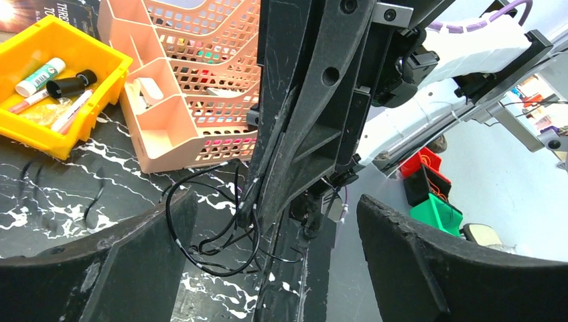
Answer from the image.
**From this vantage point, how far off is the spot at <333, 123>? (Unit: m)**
Looks like 0.172m.

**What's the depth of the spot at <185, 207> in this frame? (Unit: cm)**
Maybe 13.3cm.

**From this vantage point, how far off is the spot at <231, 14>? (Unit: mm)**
The spot at <231, 14> sits about 570mm away.

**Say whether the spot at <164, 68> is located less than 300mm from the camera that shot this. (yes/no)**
no

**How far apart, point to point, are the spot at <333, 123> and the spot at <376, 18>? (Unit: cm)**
Around 5.9cm, point to point.

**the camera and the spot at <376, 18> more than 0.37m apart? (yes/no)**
no

